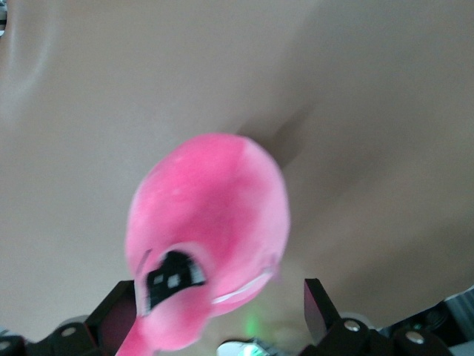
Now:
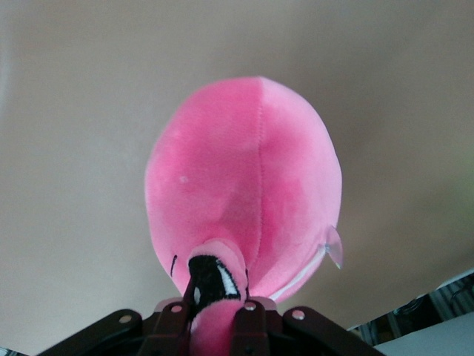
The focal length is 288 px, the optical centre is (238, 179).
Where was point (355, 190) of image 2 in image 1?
[386, 167]
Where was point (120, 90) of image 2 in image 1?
[157, 51]
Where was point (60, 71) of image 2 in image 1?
[102, 31]
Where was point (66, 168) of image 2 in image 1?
[96, 134]
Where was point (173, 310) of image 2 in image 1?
on the gripper
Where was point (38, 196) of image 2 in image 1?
[66, 163]
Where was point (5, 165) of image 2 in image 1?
[38, 129]
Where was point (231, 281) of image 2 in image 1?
moved
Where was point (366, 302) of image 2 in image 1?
[390, 300]
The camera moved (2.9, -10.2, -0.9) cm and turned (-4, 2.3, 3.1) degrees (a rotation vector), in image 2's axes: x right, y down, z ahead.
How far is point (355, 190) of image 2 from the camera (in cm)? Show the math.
Match in image 1: (386, 167)
Lens distortion: small
Without the rotation = (386, 167) rotated by (4, -2.3, -3.1) degrees = (371, 140)
Disparity in y = 140 - 190 = -50 px
Pixels from centre = 140 - 179 = -39 px
Depth = (focal length × move down - pixels from centre × move ahead) / disparity = (288 × (-10.2) - (-39) × (-0.9)) / (-50) = (-2937.6 - 35.1) / (-50) = -2972.7 / (-50) = 59.5 cm
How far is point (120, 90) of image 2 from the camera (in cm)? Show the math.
Match in image 1: (157, 51)
Lens distortion: small
Without the rotation = (157, 51) rotated by (4, -2.3, -3.1) degrees = (134, 29)
Disparity in y = 29 - 90 = -61 px
Pixels from centre = 29 - 179 = -150 px
Depth = (focal length × move down - pixels from centre × move ahead) / disparity = (288 × (-10.2) - (-150) × (-0.9)) / (-61) = (-2937.6 - 135) / (-61) = -3072.6 / (-61) = 50.4 cm
